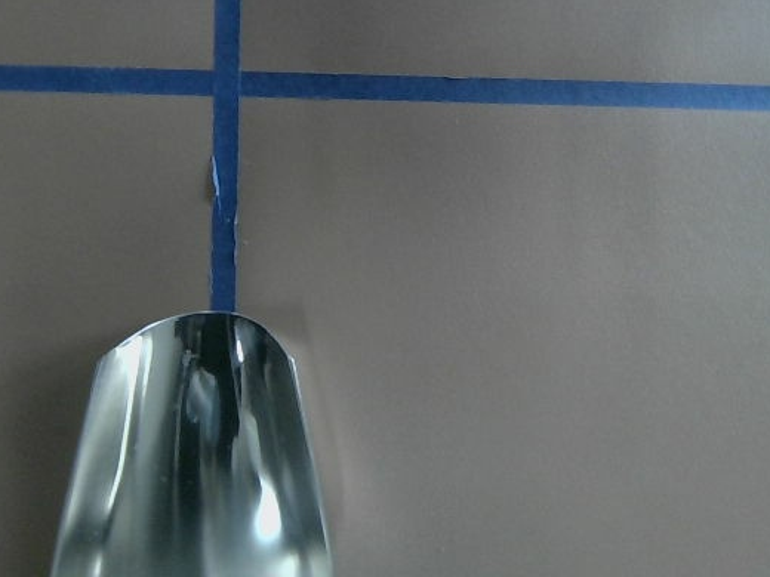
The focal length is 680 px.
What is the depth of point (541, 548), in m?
0.282
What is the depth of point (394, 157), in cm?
27.3
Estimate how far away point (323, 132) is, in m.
0.271
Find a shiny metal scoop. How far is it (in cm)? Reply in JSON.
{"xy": [193, 484], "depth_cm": 24.9}
